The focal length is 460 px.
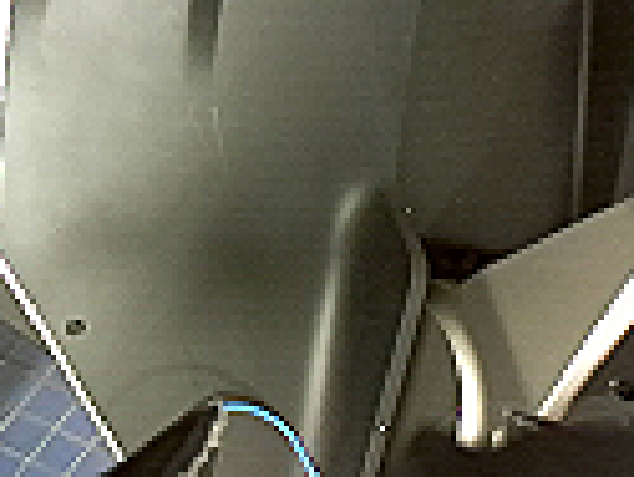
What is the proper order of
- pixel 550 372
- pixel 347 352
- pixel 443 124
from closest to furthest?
1. pixel 550 372
2. pixel 347 352
3. pixel 443 124

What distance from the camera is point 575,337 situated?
0.200 meters

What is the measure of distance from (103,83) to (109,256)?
8.9 cm

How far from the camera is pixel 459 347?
0.779 ft

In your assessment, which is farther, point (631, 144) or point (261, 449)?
point (631, 144)

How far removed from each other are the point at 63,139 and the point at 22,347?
0.400 m

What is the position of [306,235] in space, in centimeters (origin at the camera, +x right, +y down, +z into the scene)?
(-0.7, -0.1, 27.4)

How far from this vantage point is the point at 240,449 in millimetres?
269

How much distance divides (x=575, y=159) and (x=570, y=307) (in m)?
0.230

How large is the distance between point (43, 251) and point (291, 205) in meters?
0.136

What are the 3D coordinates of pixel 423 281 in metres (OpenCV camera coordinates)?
(0.058, 0.024, 0.255)

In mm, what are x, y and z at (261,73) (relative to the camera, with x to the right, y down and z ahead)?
(-32, -93, 258)

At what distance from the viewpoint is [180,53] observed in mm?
237

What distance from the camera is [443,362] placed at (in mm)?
248

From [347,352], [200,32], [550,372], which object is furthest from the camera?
[347,352]

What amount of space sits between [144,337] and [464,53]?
0.302 metres

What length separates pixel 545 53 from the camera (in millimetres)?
384

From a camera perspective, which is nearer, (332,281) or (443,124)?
(332,281)

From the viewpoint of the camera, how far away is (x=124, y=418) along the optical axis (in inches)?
9.46

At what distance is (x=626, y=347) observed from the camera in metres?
0.195

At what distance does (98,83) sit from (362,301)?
0.612ft

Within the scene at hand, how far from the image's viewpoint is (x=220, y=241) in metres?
0.255
